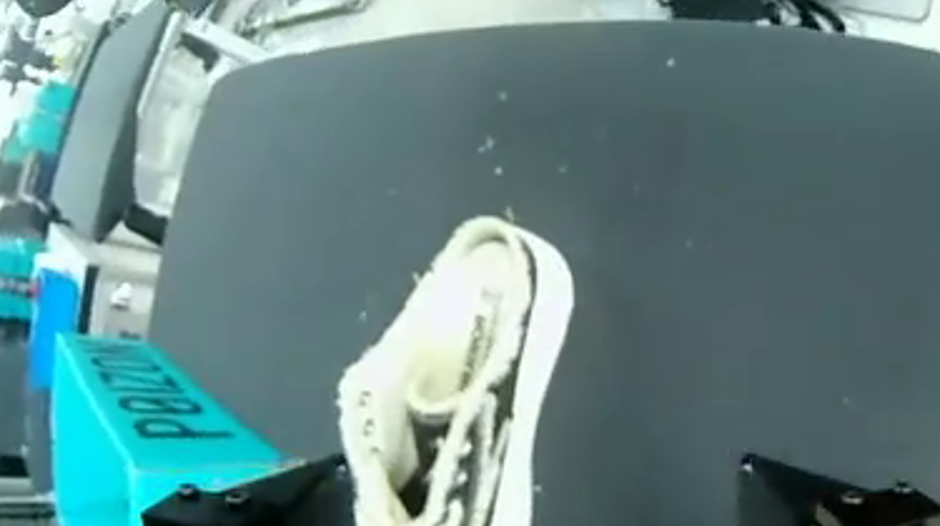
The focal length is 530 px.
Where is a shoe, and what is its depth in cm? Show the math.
Pixel: (439, 404)
Opposite edges: (340, 397), (532, 434)
Size in the image = √((532 - 340)² + (434 - 397)²) = 196 px
Real size ≈ 11.2 cm
Depth = focal length · real size / size in the image = 530 · 11.2 / 196 = 30.3 cm
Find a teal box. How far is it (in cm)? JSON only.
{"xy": [139, 432], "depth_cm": 35.3}
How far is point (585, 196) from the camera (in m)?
0.331
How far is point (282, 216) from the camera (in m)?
0.483
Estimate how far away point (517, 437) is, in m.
0.289
